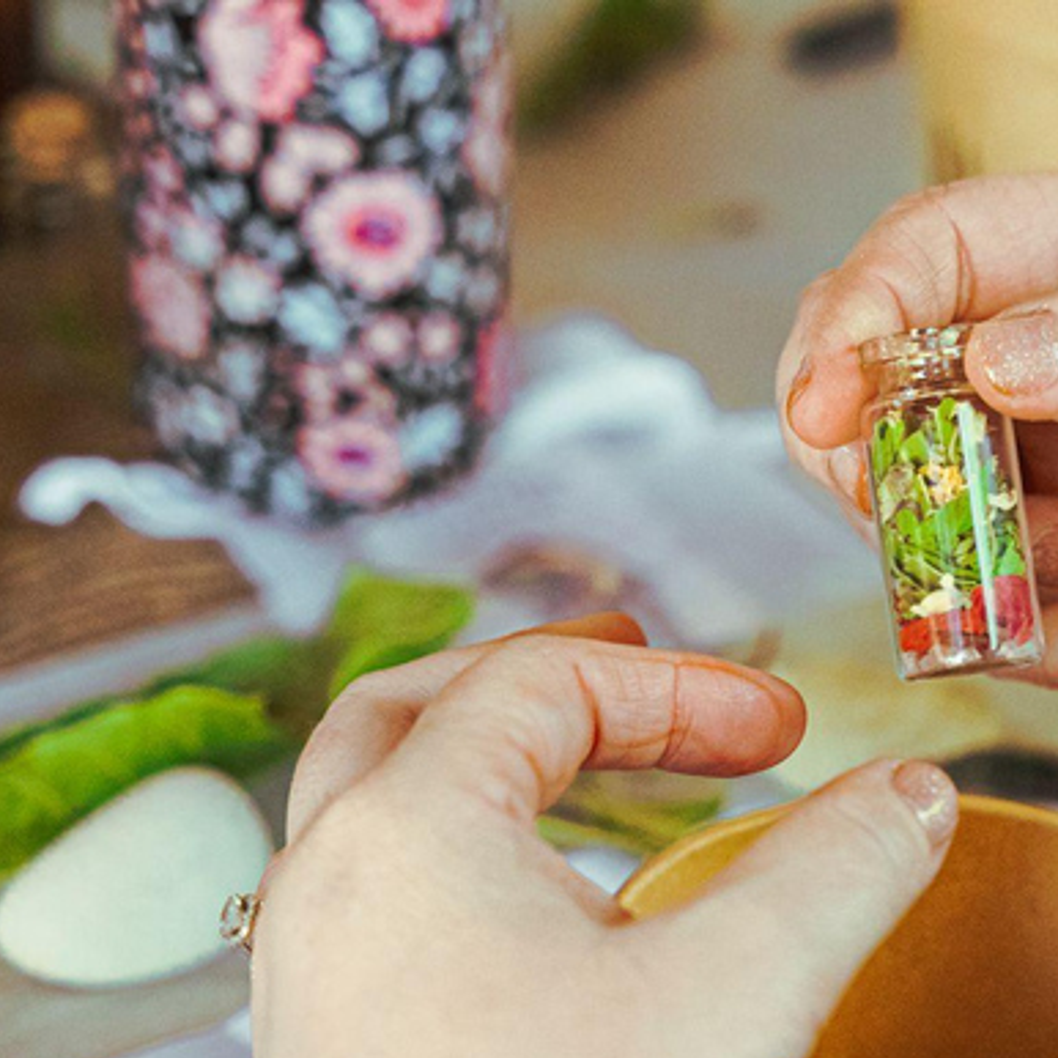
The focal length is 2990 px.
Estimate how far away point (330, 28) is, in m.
0.541
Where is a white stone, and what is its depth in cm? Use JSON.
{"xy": [135, 883], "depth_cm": 47.7}
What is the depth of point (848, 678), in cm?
54.7
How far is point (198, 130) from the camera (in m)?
0.553
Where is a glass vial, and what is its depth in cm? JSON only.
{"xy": [946, 511], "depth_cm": 41.9}
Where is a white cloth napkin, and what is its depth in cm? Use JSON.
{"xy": [538, 489], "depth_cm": 62.3}
